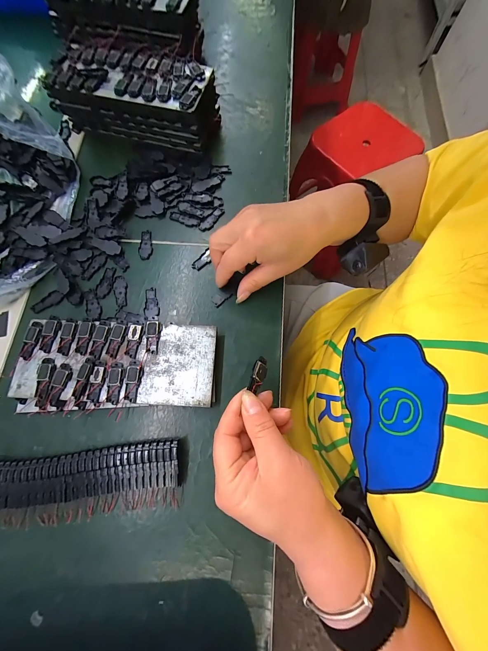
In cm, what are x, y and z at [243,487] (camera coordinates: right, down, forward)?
(0.0, 10.7, 16.7)

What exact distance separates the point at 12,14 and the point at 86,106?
0.405 metres

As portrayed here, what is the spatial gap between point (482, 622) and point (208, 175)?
17.45 inches

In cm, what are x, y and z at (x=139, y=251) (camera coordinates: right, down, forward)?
(-12.7, -9.0, 30.8)

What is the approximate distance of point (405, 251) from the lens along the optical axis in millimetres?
396

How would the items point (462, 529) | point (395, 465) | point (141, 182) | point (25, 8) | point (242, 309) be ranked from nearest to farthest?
point (462, 529), point (395, 465), point (242, 309), point (141, 182), point (25, 8)

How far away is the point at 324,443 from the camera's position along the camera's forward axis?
11.48 inches

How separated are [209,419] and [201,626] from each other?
0.511 feet

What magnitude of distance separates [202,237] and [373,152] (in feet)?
2.651

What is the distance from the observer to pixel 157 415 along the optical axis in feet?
0.831

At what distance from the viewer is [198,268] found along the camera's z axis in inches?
11.80

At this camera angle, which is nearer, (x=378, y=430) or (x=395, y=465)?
(x=395, y=465)

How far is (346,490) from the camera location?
0.773 ft

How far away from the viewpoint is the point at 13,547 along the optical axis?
0.221m

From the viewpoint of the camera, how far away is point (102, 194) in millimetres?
321

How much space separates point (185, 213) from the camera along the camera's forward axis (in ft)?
1.049

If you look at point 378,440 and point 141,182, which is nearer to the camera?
point 378,440

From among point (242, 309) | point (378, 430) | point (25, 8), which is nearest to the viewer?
point (378, 430)

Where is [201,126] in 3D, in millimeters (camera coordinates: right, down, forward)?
(-55, -258, 328)

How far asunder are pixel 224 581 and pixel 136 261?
1.072ft

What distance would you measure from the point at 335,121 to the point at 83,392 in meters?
0.969

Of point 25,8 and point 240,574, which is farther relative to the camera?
point 25,8

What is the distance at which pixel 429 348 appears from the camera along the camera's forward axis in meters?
0.202
